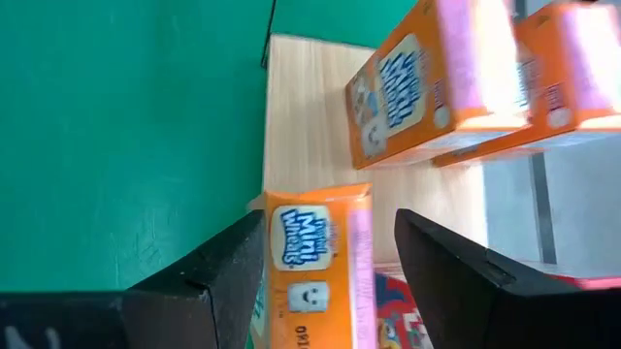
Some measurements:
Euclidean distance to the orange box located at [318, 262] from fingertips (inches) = 0.5
